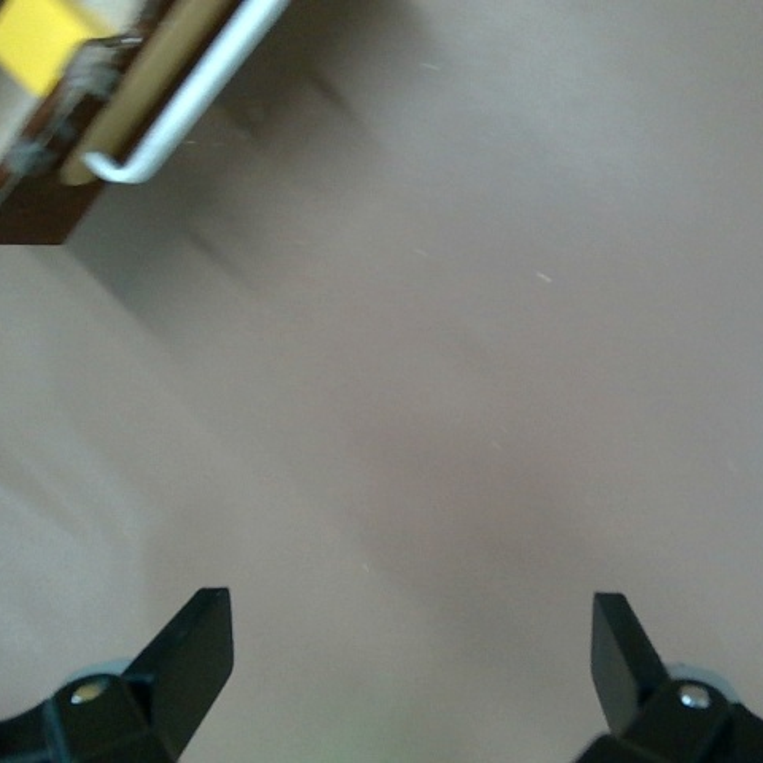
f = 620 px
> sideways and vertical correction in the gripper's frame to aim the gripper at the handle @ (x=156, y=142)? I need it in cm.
17 cm to the left and 18 cm up.
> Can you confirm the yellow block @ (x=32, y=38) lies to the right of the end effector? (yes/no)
No.
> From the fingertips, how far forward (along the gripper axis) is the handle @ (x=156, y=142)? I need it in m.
About 0.23 m.
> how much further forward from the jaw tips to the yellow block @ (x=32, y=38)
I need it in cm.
About 22 cm.
